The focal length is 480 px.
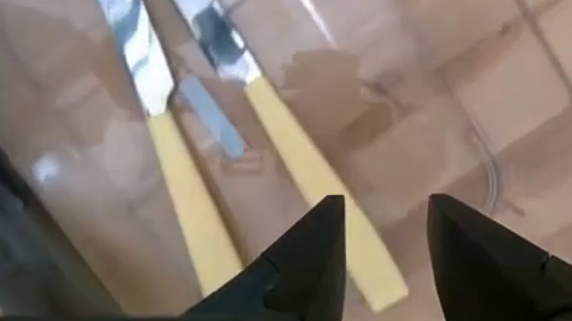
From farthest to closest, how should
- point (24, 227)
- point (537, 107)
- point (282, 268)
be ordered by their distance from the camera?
point (24, 227)
point (537, 107)
point (282, 268)

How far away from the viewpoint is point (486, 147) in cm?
20.6

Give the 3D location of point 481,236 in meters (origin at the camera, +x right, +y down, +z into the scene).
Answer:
(0.033, 0.013, 0.078)

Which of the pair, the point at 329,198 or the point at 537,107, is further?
the point at 537,107

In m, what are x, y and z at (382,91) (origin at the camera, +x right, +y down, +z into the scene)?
(0.043, -0.030, 0.205)

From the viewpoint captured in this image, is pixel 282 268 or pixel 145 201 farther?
pixel 145 201

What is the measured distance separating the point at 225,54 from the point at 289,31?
0.03 metres

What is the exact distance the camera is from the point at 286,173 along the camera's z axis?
0.711 feet

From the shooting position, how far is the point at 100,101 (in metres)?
0.22

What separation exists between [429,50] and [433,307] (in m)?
0.12

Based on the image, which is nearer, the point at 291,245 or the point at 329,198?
the point at 291,245

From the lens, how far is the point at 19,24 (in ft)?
0.70

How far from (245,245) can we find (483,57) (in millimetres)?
136

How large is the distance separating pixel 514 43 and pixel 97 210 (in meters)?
0.20

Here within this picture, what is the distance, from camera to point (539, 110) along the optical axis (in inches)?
7.89

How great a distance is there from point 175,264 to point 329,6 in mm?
137

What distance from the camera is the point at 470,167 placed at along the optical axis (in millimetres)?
208

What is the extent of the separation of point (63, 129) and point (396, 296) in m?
0.17

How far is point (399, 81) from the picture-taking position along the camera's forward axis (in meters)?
0.20

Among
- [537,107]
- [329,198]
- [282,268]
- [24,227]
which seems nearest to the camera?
[282,268]

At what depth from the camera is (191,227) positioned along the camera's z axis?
8.75 inches

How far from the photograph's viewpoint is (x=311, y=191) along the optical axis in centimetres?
21.2

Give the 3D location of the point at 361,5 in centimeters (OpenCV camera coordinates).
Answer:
(3.3, -6.7, 19.8)
